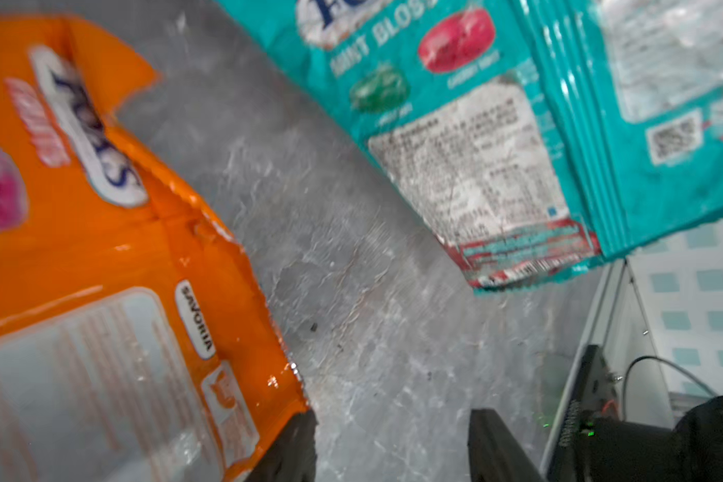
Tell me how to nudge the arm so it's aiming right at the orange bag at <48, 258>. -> Left 0.08m / up 0.05m
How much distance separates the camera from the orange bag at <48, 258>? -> About 0.08m
